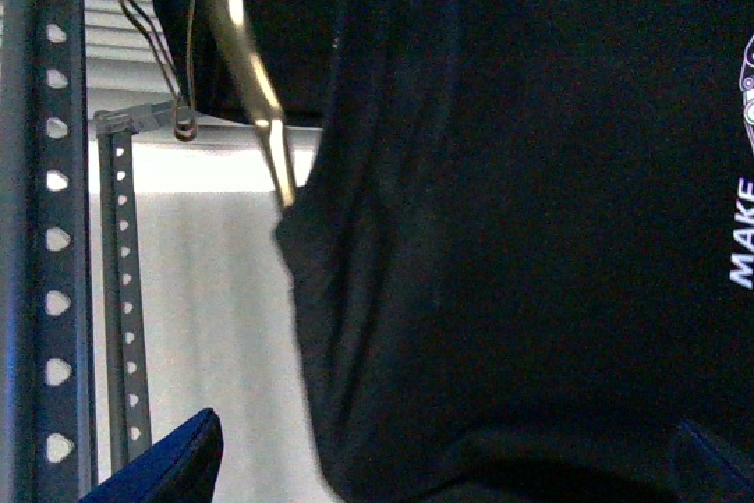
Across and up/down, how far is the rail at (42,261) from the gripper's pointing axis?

left: 25.2 centimeters / down: 8.7 centimeters

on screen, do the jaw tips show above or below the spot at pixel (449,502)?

above

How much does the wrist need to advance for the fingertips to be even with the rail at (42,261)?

27.8 centimeters

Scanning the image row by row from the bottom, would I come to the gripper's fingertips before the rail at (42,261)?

yes

